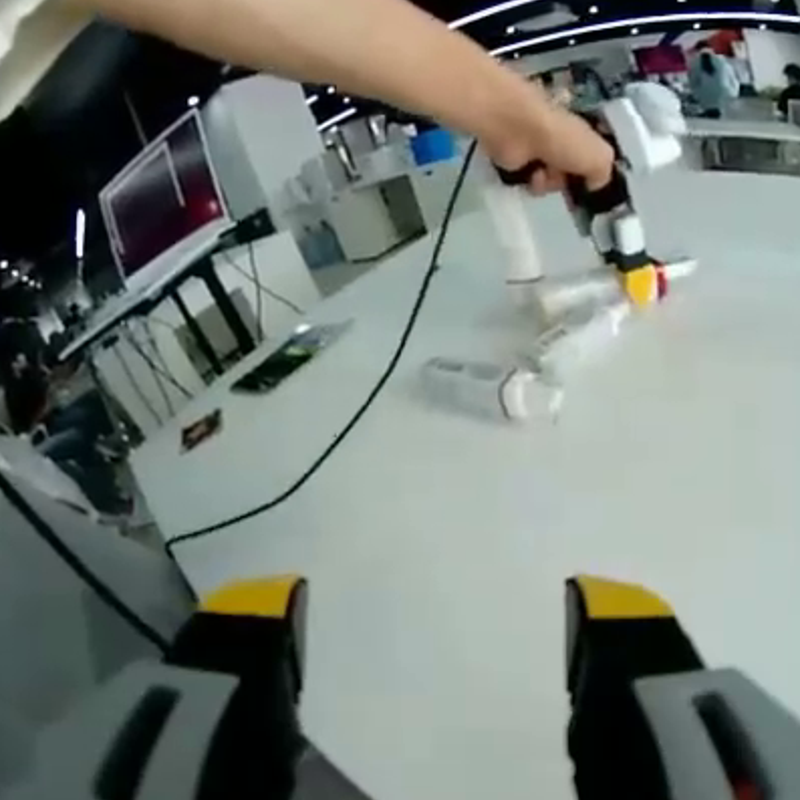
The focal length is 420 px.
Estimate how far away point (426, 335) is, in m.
0.453
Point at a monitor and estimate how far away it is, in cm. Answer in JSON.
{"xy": [162, 204], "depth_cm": 63.1}
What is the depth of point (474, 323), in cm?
44.0
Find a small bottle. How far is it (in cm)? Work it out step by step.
Position in the image: (506, 393)
Opposite edges: (487, 418), (495, 364)
Size in pixels = sqrt((495 - 487)^2 + (418 - 364)^2) = 55 px
Real size ≈ 3.9 cm
Depth = focal length * real size / size in pixels = 420 * 3.9 / 55 = 29.8 cm
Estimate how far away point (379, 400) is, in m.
0.377
